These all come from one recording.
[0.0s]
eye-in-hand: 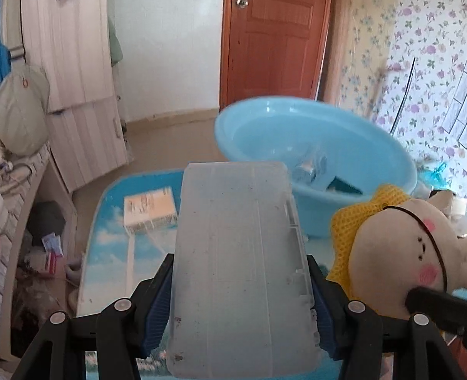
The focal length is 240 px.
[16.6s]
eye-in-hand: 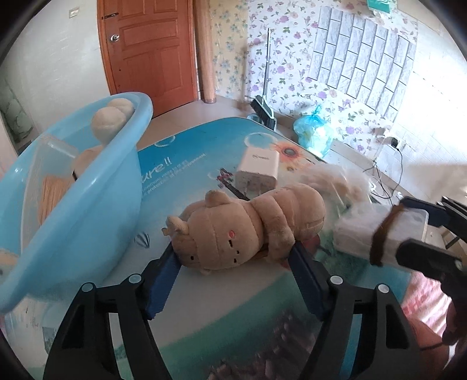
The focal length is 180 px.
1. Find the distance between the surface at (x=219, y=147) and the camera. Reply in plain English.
230 mm, roughly.
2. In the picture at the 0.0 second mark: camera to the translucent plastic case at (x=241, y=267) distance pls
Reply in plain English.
About 93 mm from the camera.
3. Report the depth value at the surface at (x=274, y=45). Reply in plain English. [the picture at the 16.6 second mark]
I'd estimate 948 mm.
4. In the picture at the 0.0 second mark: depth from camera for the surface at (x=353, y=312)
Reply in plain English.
67 mm.
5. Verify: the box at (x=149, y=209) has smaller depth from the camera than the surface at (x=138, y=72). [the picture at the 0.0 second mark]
yes
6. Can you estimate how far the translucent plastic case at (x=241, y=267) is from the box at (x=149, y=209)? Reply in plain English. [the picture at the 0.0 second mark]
Straight line: 192 mm.
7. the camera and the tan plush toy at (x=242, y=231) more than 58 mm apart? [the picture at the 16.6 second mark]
yes
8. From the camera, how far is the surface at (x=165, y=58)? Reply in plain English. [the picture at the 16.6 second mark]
1169 mm or so.
